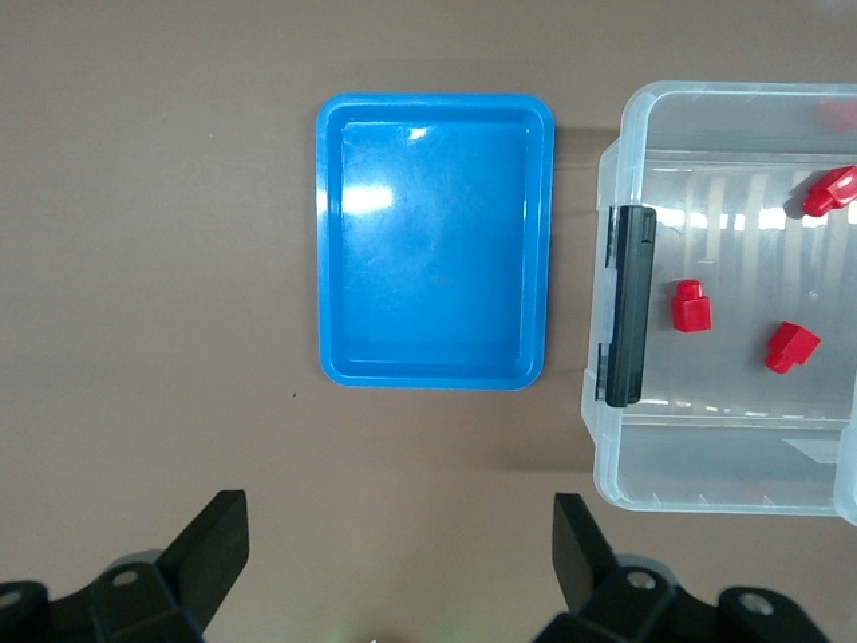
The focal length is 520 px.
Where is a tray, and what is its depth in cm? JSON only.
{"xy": [434, 243], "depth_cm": 62.0}
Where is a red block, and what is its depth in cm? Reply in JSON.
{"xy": [692, 306], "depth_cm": 58.9}
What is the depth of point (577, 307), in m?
0.629
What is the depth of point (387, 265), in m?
0.626
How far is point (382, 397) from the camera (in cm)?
65.3
